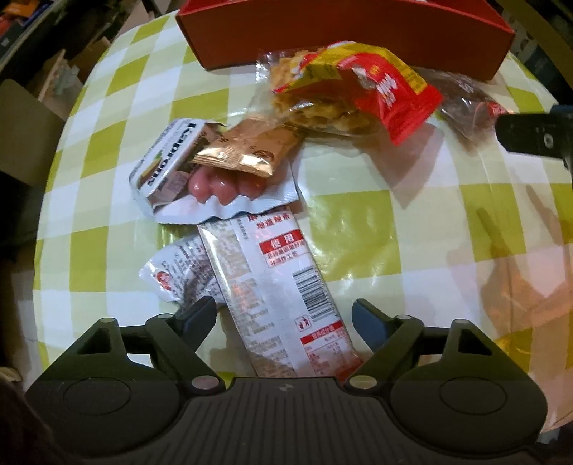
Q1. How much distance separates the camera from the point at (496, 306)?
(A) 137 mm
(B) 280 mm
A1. A

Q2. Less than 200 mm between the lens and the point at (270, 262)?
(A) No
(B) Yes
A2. B

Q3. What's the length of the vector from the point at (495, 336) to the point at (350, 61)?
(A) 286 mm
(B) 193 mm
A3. B

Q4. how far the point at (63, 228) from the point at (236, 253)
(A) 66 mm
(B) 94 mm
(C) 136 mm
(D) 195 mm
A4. D

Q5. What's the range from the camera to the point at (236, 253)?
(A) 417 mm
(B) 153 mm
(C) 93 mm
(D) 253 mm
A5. B

